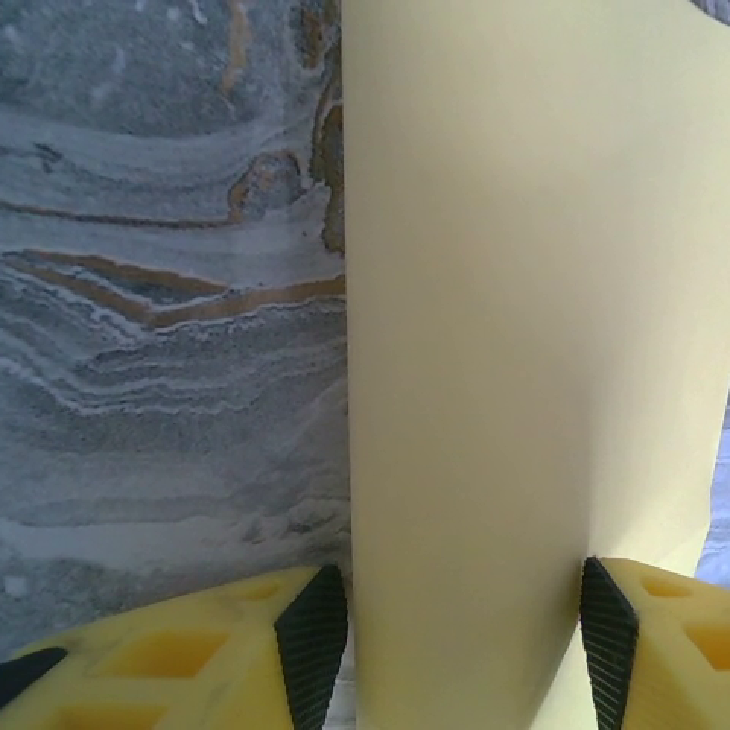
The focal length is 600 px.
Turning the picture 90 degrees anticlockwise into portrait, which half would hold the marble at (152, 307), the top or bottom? bottom
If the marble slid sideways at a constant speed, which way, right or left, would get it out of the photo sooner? left
